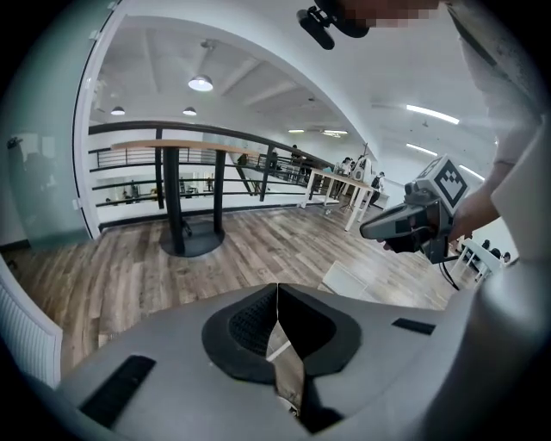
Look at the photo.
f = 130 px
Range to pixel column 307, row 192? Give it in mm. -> Pixel column 307, row 192 sits 2325 mm from the camera.
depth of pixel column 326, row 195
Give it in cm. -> In this image, the depth of pixel column 326, row 195 is roughly 296.8 cm.
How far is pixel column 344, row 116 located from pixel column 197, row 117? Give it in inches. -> The direct distance between pixel column 344, row 116 and pixel column 197, row 117 works out to 241.8 in.
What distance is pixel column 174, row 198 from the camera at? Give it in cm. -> In camera coordinates, pixel column 174, row 198 has a depth of 64.1 cm.
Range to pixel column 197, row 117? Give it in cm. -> Along the camera's viewing axis, pixel column 197, row 117 is 454.2 cm out.
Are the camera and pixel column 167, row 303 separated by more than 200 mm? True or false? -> True
